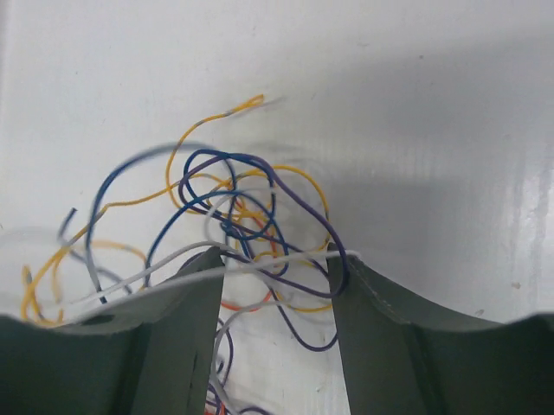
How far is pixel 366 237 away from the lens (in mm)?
148

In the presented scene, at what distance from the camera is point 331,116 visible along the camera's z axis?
0.489 feet

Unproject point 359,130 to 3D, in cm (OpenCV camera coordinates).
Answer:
(3.5, -3.5, 14.4)

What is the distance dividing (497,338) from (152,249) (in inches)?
8.08

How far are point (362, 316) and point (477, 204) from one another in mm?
71

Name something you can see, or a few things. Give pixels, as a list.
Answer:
- hair-thin coloured wires [241,214]

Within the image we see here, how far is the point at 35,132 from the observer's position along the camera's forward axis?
0.265 m

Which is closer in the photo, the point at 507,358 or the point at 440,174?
the point at 507,358

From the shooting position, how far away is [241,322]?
187 mm

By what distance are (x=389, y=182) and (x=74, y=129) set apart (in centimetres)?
22.2

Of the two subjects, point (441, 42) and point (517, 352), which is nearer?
point (517, 352)

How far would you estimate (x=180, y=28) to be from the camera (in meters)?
0.183

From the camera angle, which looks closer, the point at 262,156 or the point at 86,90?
the point at 262,156

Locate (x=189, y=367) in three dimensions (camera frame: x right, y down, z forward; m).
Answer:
(-0.024, 0.042, 0.090)

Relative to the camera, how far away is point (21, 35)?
25.7 centimetres

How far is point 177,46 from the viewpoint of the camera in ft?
0.609

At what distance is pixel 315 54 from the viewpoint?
0.149 meters

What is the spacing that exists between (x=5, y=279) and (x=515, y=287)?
1.323 feet
